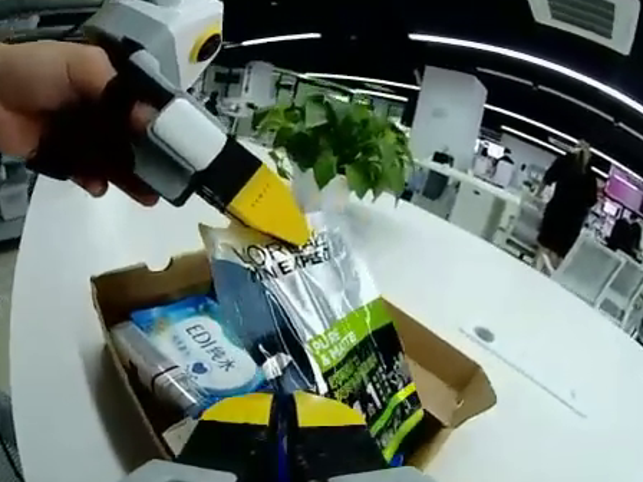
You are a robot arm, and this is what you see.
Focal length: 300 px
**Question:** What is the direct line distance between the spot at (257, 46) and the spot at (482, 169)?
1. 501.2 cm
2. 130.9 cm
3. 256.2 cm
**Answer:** 1

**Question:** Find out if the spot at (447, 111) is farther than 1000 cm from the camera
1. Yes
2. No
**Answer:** 2

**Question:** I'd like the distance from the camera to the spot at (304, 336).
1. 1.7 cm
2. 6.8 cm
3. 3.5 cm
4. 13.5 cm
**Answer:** 4

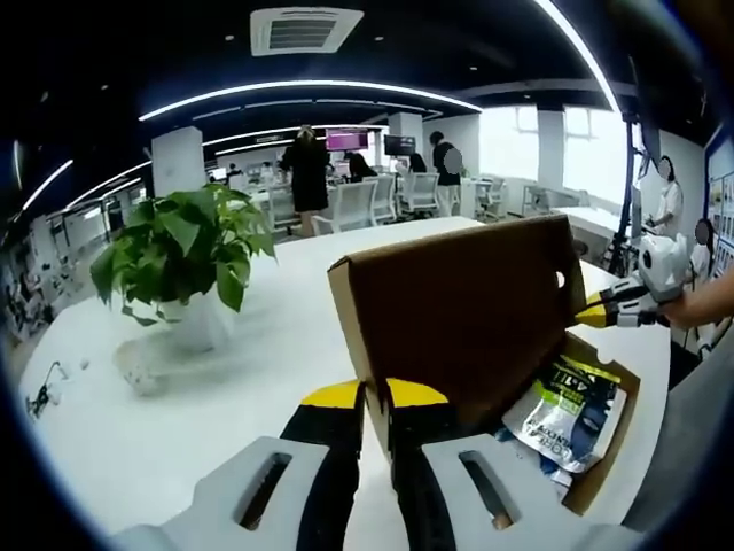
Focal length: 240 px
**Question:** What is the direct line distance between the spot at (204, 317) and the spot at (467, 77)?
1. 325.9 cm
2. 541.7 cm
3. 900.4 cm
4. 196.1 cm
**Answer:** 2

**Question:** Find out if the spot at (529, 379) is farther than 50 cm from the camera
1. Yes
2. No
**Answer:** 2

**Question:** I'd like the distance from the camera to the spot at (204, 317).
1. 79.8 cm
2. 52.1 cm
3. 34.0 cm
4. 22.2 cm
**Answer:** 3

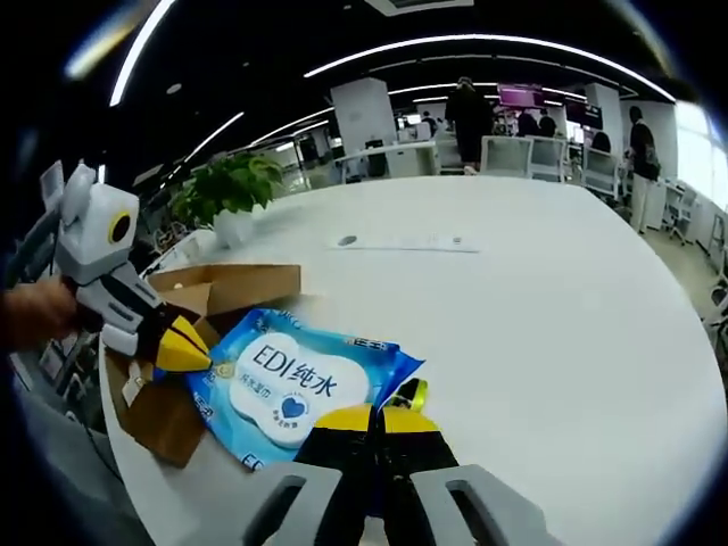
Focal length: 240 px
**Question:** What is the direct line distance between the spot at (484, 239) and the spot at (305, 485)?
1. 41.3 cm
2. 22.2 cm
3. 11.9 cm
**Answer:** 1

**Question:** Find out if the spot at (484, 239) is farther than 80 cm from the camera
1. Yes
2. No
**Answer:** 2

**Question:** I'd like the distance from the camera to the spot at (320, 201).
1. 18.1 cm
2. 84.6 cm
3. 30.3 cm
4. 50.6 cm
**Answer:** 2

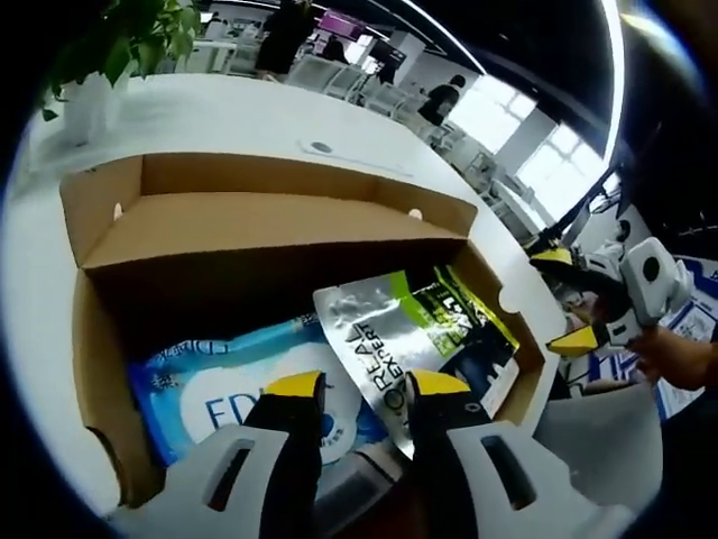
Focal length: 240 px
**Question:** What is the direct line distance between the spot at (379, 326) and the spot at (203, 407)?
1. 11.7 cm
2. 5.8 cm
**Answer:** 1

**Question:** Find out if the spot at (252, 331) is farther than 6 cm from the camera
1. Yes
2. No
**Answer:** 1

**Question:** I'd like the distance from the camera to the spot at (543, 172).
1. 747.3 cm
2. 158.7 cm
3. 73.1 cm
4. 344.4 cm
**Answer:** 4

